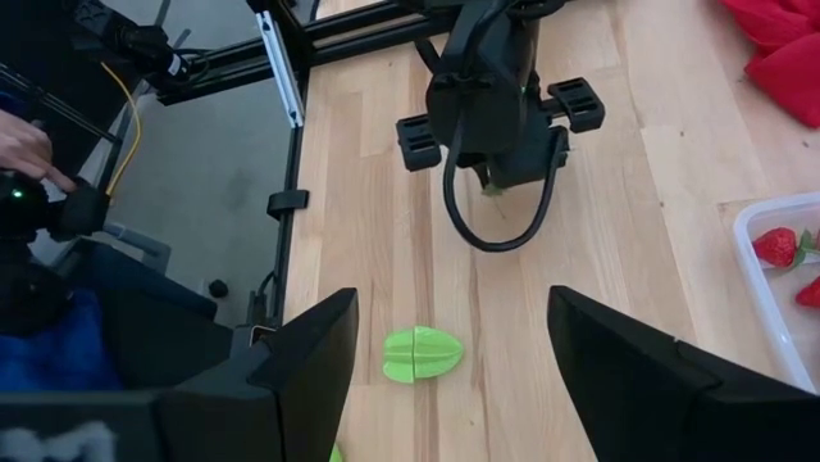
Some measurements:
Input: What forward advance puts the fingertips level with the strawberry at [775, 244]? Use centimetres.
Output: Around 22.7 centimetres.
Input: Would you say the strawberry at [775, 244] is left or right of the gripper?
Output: Right.
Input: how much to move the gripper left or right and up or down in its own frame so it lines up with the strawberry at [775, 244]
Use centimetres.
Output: Right 29.9 centimetres / down 7.5 centimetres.
